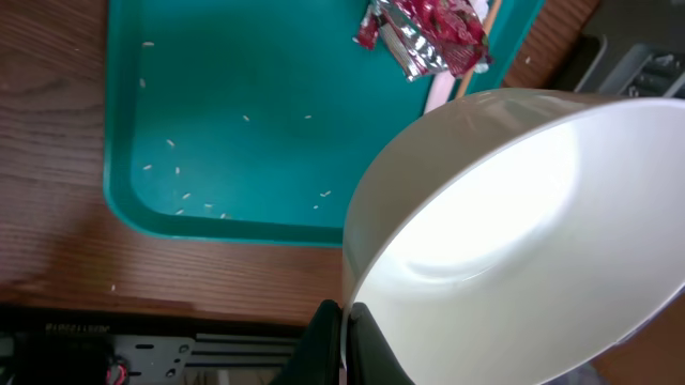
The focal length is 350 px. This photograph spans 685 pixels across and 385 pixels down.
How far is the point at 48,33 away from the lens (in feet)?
0.663

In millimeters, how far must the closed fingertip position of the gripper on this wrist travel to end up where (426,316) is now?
68

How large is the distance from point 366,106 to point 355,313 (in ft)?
0.785

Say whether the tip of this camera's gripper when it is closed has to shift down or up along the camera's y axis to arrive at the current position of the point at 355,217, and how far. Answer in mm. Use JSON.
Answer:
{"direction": "up", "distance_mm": 27}

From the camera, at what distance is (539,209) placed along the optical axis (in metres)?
0.145

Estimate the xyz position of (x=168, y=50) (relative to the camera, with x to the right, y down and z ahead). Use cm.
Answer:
(-11.4, -9.3, 22.5)

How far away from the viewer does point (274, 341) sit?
0.400 metres

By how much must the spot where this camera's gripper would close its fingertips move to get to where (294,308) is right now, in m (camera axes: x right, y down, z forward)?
(-0.057, 0.104, 0.319)

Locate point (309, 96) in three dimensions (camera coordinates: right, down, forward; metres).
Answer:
(-0.027, -0.076, 0.275)

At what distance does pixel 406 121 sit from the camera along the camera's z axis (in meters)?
0.321

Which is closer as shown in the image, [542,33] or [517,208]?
[517,208]

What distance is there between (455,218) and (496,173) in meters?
0.025

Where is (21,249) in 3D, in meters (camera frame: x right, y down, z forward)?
(-0.245, 0.043, 0.262)

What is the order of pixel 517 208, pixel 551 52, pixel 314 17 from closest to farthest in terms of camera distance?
1. pixel 517 208
2. pixel 314 17
3. pixel 551 52

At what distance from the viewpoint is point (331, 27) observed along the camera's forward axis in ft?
0.831

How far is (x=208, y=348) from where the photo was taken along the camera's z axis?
1.193ft

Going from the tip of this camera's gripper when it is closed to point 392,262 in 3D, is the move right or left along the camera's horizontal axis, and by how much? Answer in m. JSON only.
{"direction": "right", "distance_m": 0.021}

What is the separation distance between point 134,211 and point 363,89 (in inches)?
8.05

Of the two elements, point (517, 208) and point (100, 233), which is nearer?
point (517, 208)

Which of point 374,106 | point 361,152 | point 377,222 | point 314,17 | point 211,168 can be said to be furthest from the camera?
point 361,152

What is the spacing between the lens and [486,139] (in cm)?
7.2

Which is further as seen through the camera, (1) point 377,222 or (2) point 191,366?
(2) point 191,366

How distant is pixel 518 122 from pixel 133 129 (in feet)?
0.825

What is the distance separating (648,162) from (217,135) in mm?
251

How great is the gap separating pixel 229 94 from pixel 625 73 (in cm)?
34.0

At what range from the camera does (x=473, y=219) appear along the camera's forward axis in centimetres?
14.8

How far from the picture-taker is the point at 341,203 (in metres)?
0.346
